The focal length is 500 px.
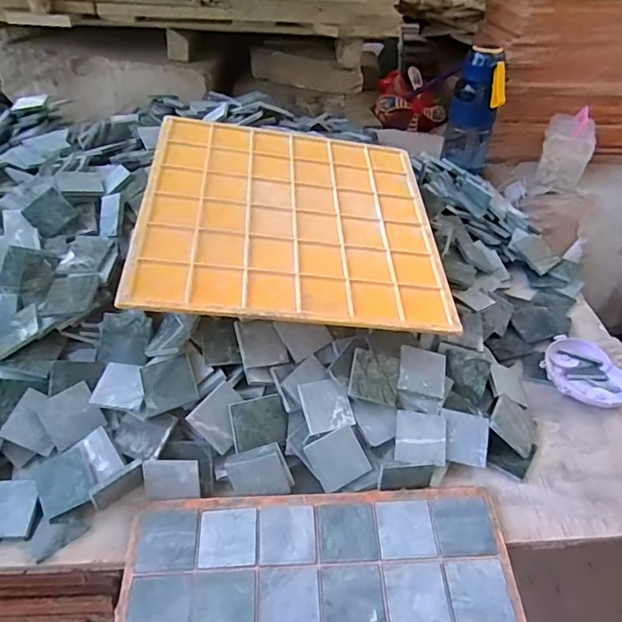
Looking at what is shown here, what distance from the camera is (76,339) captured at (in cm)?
51.9

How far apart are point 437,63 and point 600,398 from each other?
130.8 cm

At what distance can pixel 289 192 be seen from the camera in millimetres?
593

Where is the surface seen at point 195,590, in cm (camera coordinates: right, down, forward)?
(-9.5, 23.1, 41.7)

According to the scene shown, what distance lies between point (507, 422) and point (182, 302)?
1.111 feet

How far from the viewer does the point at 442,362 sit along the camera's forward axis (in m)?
0.53

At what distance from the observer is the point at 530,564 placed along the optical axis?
0.87 meters

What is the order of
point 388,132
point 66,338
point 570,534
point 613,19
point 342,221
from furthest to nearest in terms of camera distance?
point 388,132
point 613,19
point 342,221
point 66,338
point 570,534

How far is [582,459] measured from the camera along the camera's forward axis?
1.646ft

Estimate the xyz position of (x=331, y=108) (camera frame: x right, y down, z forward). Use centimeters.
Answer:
(4.7, -46.4, 115.5)

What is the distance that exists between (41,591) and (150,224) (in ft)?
1.34

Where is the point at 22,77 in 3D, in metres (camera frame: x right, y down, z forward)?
(-0.591, -0.477, 1.031)

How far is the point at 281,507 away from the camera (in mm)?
456

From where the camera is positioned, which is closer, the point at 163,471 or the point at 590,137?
the point at 163,471

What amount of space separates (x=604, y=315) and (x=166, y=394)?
88.4cm

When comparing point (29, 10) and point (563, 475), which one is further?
point (29, 10)

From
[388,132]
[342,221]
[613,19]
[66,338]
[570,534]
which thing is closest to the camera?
[570,534]

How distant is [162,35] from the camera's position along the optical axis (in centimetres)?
106.1

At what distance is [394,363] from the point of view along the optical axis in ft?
1.68

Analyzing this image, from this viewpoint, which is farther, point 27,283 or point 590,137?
point 590,137

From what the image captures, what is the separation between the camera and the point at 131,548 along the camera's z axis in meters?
0.44

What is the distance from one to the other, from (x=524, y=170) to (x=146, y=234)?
0.80 metres

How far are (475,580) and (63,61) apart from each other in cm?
115.1
